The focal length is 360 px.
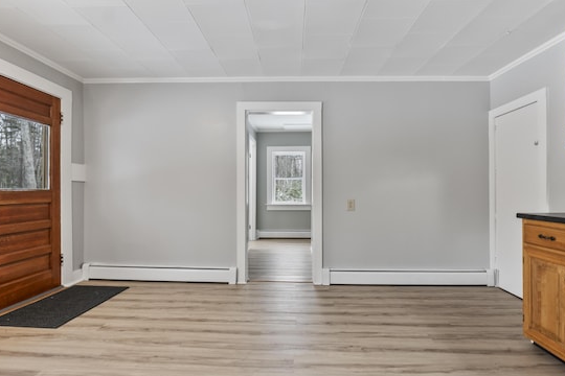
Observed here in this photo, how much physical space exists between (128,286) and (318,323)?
7.37 ft

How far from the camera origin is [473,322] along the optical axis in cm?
284

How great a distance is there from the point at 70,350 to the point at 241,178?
7.52 ft

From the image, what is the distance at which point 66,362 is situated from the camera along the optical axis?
2166 millimetres

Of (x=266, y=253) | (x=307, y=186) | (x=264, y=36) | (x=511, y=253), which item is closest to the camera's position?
(x=264, y=36)

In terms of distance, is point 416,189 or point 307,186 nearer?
point 416,189

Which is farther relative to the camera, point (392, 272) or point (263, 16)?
point (392, 272)

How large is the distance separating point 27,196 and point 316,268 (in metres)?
2.93

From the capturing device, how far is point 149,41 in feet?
10.3

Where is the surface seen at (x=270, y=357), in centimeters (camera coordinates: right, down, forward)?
(-7, 106, 223)

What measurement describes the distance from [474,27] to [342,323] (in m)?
2.53

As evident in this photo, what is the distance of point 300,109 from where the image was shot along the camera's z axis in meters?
4.08

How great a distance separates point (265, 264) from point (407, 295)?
84.3 inches

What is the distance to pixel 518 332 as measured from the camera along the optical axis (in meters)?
2.61

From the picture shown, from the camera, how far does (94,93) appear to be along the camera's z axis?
4235 mm

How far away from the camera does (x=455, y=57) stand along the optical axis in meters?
3.48

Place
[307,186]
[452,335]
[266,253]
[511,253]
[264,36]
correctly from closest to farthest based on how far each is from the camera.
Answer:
[452,335] → [264,36] → [511,253] → [266,253] → [307,186]

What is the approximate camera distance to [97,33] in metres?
2.99

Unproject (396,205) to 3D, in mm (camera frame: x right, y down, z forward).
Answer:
(1265, 194, 4032)

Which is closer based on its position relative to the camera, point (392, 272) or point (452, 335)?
point (452, 335)

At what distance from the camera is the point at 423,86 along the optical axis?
4.05 m

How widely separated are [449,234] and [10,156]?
4380mm

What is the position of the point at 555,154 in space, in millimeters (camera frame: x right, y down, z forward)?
(2237, -278, 2971)
